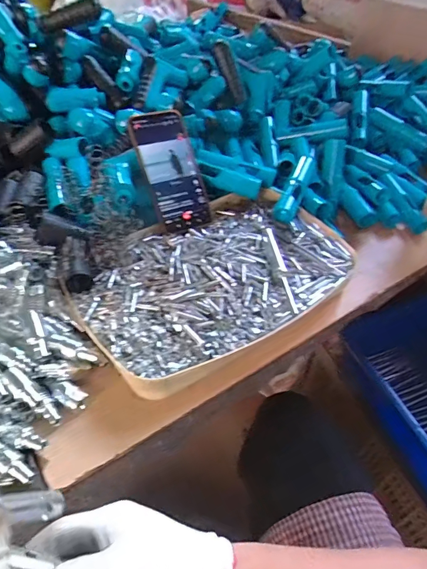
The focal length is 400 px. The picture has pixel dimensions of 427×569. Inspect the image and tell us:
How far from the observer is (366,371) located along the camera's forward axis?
0.69 m

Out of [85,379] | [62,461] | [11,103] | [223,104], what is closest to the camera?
[62,461]

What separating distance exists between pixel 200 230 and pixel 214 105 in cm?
32.7

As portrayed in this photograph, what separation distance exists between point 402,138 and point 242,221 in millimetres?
397

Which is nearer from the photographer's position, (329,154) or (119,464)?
(119,464)

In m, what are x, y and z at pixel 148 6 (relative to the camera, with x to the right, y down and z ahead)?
(-0.227, -0.970, 1.382)

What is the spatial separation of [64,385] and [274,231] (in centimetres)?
31.3

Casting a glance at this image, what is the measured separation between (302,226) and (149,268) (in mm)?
224

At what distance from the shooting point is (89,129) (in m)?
0.59

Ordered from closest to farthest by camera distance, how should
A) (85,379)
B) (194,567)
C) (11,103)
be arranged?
(194,567)
(85,379)
(11,103)

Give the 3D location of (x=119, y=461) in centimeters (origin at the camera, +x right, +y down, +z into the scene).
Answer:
(-9.1, 17.1, 38.2)

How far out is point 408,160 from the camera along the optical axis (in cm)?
73.8

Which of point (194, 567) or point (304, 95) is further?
point (304, 95)

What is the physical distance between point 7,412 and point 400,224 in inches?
23.61

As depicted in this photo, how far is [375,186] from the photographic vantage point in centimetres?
61.5

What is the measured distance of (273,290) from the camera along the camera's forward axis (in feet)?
1.56

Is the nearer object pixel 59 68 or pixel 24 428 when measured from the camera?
pixel 24 428

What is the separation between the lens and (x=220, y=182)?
581 mm

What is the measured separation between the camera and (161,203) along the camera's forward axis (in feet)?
1.77

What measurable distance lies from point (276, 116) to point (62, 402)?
2.022 ft

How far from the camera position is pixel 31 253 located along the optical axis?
46.8 centimetres

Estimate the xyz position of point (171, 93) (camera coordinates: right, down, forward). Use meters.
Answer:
(-0.071, -0.321, 0.667)

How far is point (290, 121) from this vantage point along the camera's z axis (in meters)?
0.77
